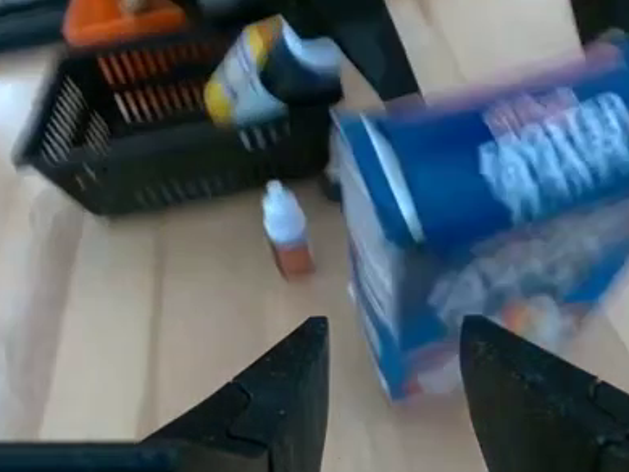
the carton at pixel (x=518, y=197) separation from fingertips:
3.8 cm.
